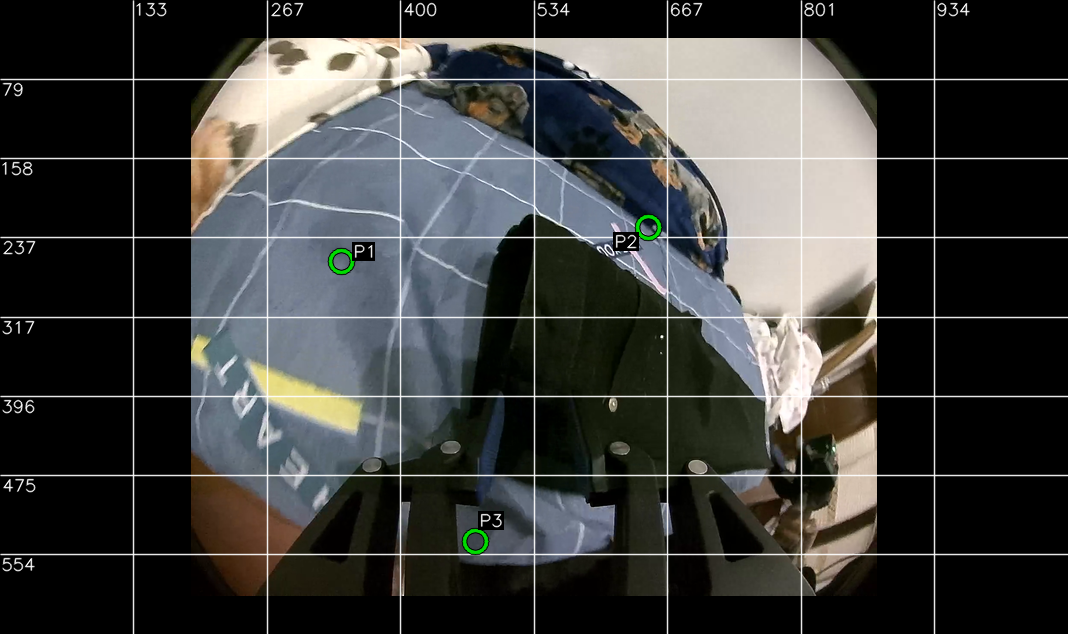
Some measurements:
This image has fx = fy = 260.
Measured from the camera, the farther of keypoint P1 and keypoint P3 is keypoint P1.
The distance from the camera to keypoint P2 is 452 mm.
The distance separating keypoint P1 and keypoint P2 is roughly 493 mm.
